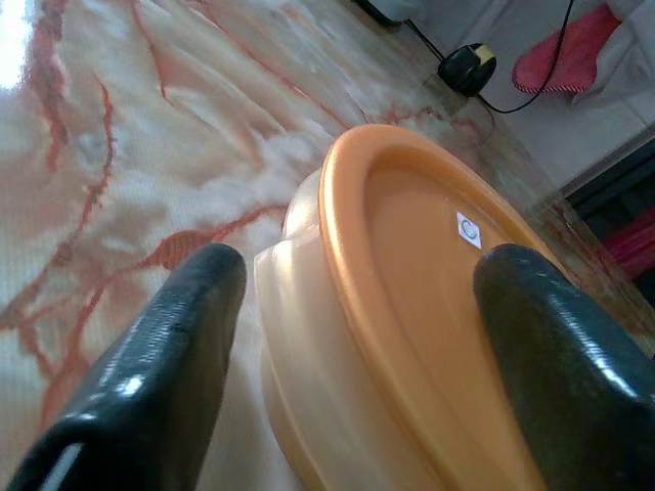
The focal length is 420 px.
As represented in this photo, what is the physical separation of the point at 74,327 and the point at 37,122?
0.073 metres

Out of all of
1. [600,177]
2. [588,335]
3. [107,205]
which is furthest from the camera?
[600,177]

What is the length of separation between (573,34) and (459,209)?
72.9 centimetres

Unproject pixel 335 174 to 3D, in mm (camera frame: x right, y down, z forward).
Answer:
(1, -18, 101)

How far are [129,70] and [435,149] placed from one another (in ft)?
0.428

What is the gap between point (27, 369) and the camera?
9.1 centimetres

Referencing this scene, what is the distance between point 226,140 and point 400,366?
14.5 cm

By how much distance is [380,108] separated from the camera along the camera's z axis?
1.151ft

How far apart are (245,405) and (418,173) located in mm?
95

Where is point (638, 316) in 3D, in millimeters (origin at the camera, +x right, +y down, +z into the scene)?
(391, 88, 532)

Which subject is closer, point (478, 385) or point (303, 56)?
point (478, 385)

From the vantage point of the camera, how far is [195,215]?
14.7cm

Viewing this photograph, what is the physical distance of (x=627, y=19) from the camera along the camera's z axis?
634mm

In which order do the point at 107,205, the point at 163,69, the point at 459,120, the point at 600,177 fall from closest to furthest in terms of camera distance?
the point at 107,205
the point at 163,69
the point at 459,120
the point at 600,177

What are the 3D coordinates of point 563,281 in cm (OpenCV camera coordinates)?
(4.5, 0.7, 8.1)

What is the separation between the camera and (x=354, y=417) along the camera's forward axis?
0.075 m

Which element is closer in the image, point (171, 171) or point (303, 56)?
point (171, 171)

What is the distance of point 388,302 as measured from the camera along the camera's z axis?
0.266 feet

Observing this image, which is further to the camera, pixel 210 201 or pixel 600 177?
pixel 600 177

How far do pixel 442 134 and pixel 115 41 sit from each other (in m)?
0.326

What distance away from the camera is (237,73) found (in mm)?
230

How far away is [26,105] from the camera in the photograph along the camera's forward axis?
0.435ft

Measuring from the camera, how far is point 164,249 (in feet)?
0.430
